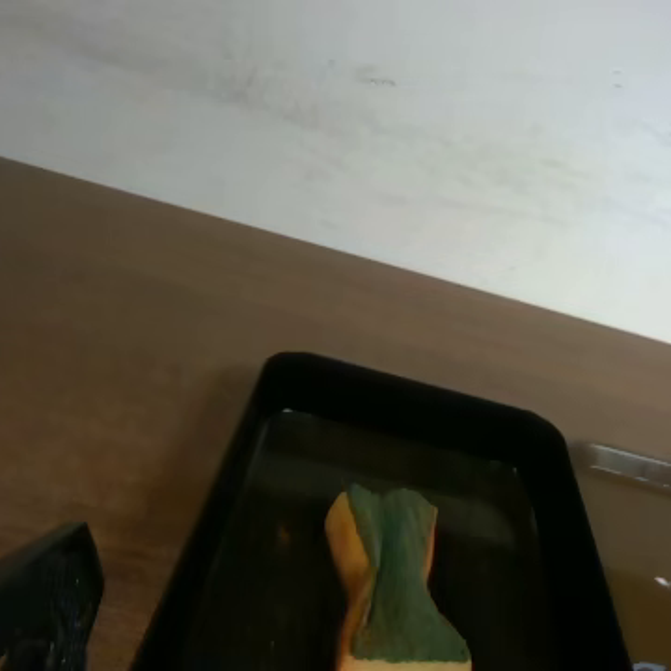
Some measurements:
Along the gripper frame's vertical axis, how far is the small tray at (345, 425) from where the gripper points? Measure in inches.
5.8 inches down
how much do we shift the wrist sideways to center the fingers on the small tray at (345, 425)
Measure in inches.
1.4 inches to the left
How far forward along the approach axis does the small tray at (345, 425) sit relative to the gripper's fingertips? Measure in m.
0.249 meters
